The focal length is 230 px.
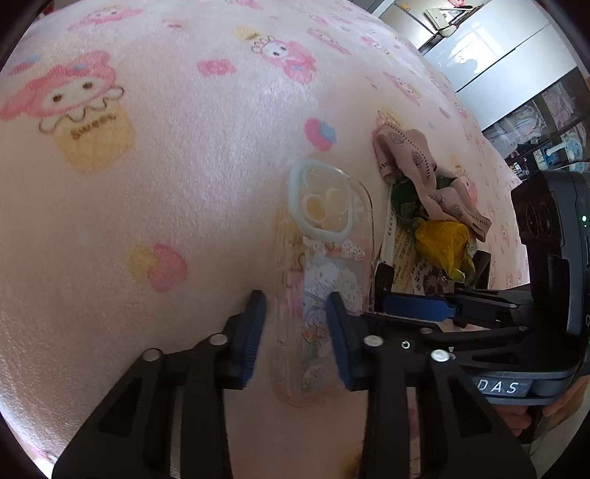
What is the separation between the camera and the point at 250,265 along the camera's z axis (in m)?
0.104

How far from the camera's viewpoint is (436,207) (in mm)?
152

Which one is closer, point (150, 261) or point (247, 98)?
point (150, 261)

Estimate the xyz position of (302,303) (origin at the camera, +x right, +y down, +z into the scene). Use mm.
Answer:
(5, 31, 109)

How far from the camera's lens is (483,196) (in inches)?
15.28

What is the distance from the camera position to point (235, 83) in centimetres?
12.5

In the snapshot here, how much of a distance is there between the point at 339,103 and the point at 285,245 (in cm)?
15.3

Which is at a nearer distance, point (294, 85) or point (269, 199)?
point (269, 199)

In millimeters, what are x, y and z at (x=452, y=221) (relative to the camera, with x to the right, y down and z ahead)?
(129, -16, 151)

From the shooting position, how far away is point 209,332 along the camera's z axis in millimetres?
86

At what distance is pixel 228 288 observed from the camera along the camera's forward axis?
0.096 meters

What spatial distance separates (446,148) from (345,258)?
1.080 ft

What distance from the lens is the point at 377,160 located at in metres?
0.180

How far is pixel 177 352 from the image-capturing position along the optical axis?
6.9 centimetres

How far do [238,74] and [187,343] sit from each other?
17.0cm

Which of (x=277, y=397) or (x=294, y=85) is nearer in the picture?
(x=277, y=397)

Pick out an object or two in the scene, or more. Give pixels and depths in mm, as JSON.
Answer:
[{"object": "pink printed blanket", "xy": [166, 147], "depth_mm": 88}]

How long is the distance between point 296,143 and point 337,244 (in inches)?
2.78
